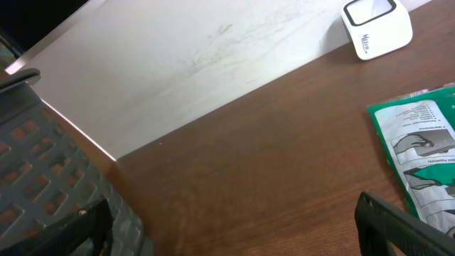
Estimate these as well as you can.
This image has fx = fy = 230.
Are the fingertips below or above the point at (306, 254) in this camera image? above
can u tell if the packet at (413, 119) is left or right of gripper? right
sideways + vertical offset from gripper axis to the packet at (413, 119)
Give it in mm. 214 millimeters to the right; 35 millimeters down
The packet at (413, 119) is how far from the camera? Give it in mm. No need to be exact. 264 millimeters
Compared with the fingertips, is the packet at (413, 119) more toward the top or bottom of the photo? top
